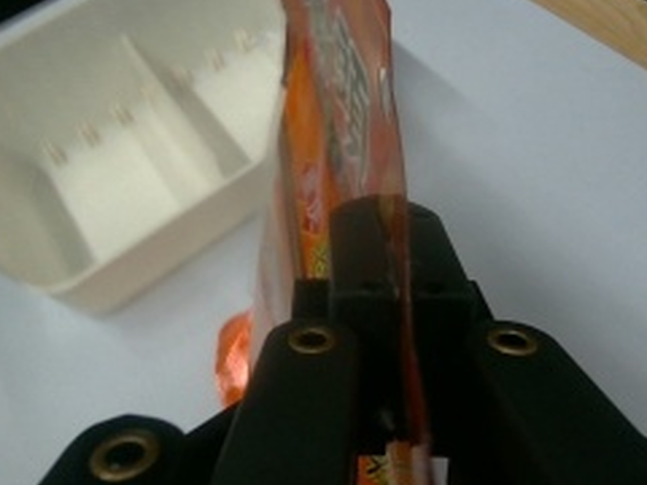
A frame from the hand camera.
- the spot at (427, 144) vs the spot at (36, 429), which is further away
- The spot at (427, 144).
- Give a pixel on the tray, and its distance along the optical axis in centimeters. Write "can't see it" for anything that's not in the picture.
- (84, 154), 40.1 centimetres
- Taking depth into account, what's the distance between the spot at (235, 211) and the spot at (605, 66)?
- Around 26.5 centimetres.
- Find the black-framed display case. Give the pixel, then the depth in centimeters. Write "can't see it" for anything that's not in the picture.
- can't see it
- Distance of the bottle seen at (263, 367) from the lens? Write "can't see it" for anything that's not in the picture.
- can't see it
